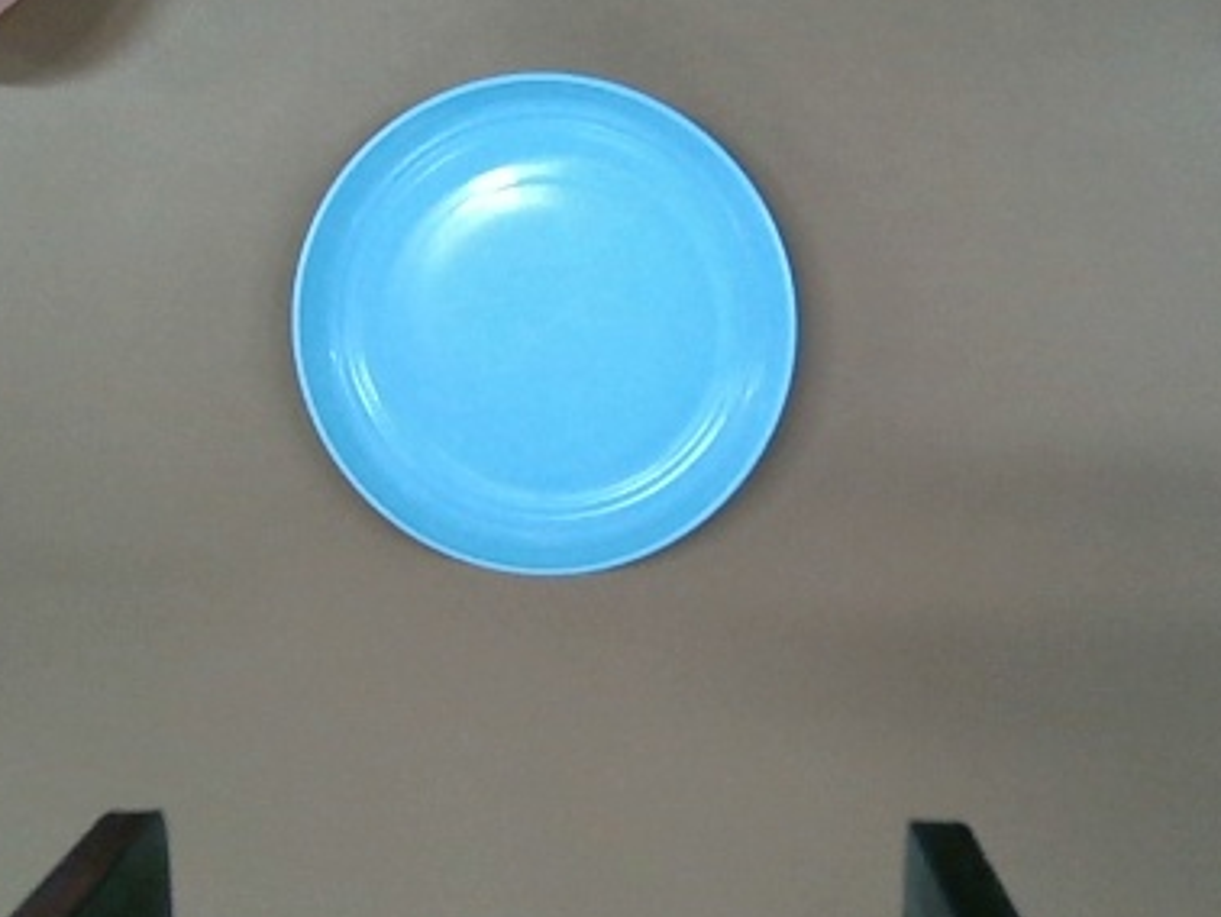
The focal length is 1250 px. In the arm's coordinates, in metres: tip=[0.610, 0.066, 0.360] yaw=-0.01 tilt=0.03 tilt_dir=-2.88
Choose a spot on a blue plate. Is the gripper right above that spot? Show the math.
Blue plate: pixel (547, 295)
Where the gripper would land: (625, 434)
Error right in the image ≈ -0.031 m
Error up in the image ≈ 0.057 m
Image right, in the arm's axes = (cos(yaw), sin(yaw)) = (cos(-0.01), sin(-0.01)) = (1.000, -0.010)
Image up, in the arm's axes = (-sin(yaw), cos(yaw)) = (0.010, 1.000)
Move = error right × image right + error up × image up = -0.031 × (1.000, -0.010) + 0.057 × (0.010, 1.000) = (-0.030, 0.057) m
New position = tip + move = (0.610, 0.066) + (-0.030, 0.057) = (0.580, 0.123) m
Distance to move = √((-0.030)² + 0.057²) = 0.064 m
Lined up (within 0.02 m)? 0.064 ≥ 0.02, so no
